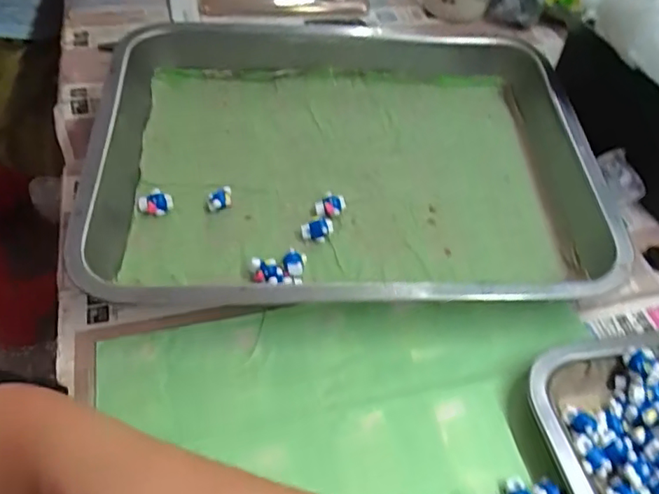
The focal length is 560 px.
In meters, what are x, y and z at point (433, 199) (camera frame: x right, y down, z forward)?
(0.079, -0.036, 0.424)

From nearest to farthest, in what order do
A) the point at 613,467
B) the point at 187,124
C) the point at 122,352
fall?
the point at 613,467 < the point at 122,352 < the point at 187,124

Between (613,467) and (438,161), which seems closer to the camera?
(613,467)

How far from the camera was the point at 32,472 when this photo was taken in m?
0.17

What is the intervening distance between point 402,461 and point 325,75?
1.075ft

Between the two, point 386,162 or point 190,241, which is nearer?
point 190,241

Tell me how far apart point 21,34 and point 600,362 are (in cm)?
104.0

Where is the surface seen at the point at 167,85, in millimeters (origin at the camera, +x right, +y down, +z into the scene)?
(-148, -148, 514)

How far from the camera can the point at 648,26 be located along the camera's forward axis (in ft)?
1.28

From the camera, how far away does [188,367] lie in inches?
12.92

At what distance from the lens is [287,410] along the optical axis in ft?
1.04

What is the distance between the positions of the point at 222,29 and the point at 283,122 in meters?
0.10

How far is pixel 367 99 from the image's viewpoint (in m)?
0.47

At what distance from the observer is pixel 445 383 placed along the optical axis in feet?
1.08

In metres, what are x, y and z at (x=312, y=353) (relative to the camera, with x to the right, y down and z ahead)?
(-0.010, 0.065, 0.340)

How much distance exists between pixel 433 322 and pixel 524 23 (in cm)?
34.8

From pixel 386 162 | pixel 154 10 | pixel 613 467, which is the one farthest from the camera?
pixel 154 10

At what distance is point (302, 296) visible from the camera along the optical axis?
0.33 metres

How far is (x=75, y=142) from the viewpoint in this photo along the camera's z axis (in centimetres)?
49.7

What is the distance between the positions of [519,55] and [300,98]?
187 mm

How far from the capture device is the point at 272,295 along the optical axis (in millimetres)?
323

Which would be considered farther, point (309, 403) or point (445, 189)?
point (445, 189)

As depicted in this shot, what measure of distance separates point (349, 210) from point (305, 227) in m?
0.04
